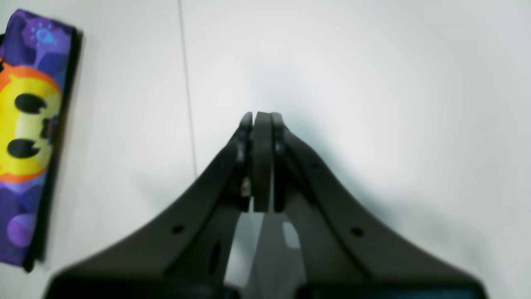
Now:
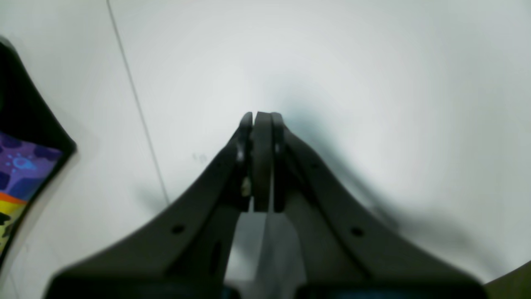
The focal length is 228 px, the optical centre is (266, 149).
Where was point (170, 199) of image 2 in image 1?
hidden
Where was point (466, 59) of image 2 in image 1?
[511, 154]
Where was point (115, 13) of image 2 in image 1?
[182, 43]
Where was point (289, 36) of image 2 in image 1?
[348, 100]
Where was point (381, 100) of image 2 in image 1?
[426, 177]
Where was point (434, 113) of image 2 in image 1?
[474, 199]
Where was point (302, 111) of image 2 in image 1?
[349, 172]
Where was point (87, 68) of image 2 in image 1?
[145, 89]
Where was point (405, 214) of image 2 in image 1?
hidden
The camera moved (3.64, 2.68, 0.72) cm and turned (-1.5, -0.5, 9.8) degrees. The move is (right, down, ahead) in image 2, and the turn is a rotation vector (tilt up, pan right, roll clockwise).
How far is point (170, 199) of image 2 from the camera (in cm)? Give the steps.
Same point in image 1: hidden, so can't triangulate
Estimated depth ≈ 16.4 cm
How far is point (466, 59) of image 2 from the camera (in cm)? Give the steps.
Same point in image 1: (511, 154)
Lens distortion: small
With the camera's turn undone = (511, 154) rotated by (1.5, 0.5, -9.8) degrees = (513, 106)
Disparity in x = 513 - 466 = 47 px
Pixels from centre = 513 - 266 = 247 px
Depth = (focal length · move right - pixels from centre · move ahead) / disparity = (228 · 3.64 - 247 · 0.72) / 47 = (829.92 - 177.84) / 47 = 652.08 / 47 = 13.9 cm
